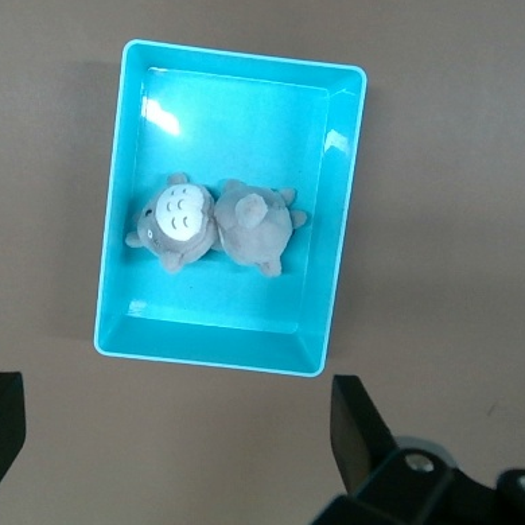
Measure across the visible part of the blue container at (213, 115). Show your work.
Actual size ≈ 32.7 cm
Edge pixels: (208, 364), (246, 54)
Apparent size = √((246 − 208)² + (364 − 54)²) = 312 px
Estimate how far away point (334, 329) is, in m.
0.646
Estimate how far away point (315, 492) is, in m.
0.669
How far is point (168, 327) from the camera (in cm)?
62.5
